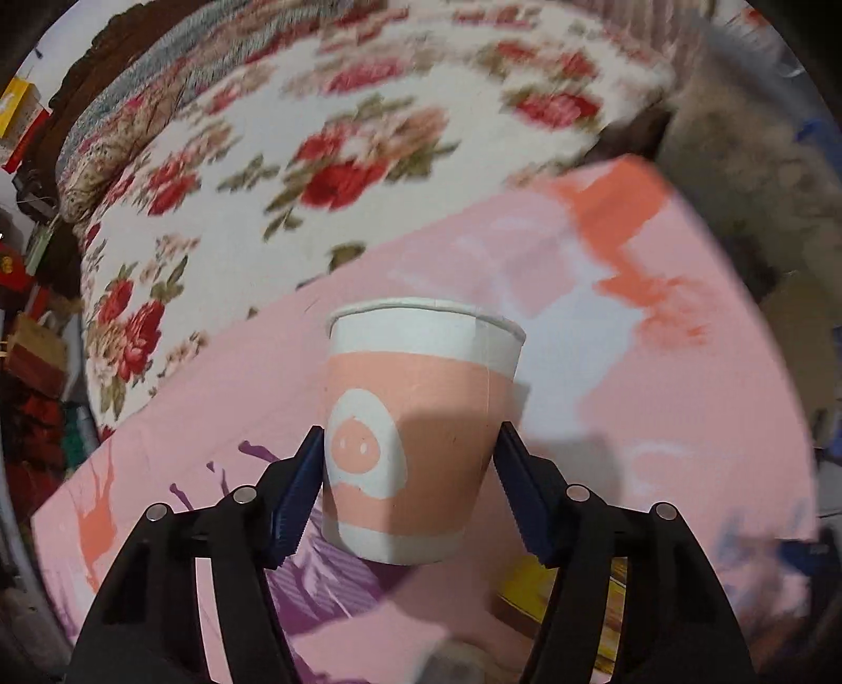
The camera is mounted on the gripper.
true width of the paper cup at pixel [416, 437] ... 5.7cm
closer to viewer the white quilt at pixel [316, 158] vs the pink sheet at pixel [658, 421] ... The pink sheet
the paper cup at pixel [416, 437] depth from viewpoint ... 9.3cm
